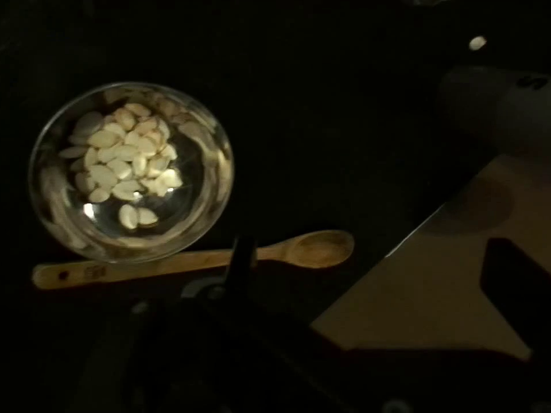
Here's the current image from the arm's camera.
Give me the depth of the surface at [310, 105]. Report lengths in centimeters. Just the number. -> 36.5
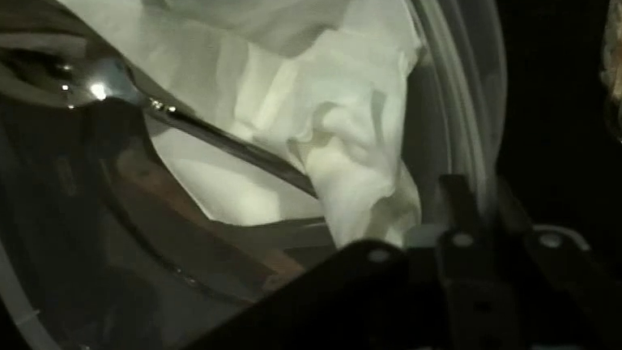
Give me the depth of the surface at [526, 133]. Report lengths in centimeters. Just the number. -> 43.3
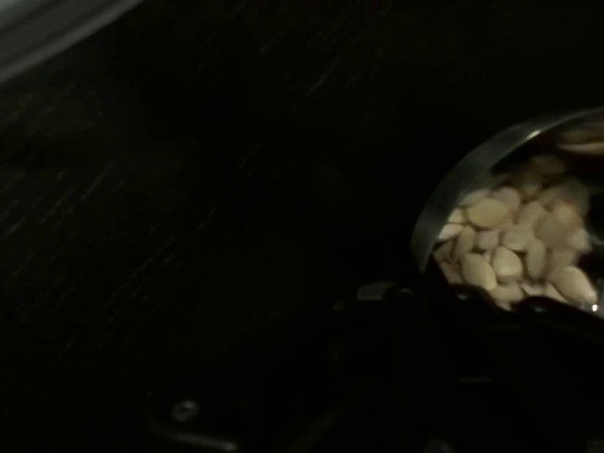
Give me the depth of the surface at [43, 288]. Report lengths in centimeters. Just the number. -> 16.2
